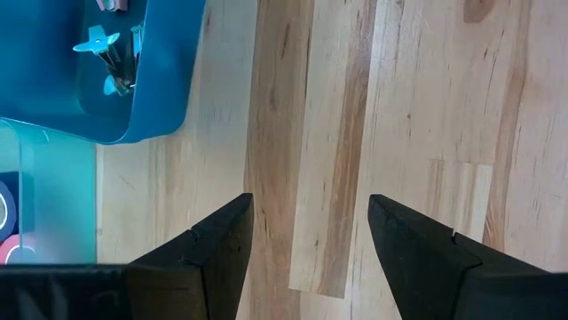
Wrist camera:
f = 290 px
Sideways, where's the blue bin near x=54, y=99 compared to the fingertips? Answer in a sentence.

To line the gripper up with the blue bin near x=54, y=99, it needs to move 208 mm left.

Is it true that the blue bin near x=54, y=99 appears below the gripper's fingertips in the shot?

No.

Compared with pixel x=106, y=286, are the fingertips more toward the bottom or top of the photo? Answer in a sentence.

The fingertips are nearer the top of the photo than pixel x=106, y=286.

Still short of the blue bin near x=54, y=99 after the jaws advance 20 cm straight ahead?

No.

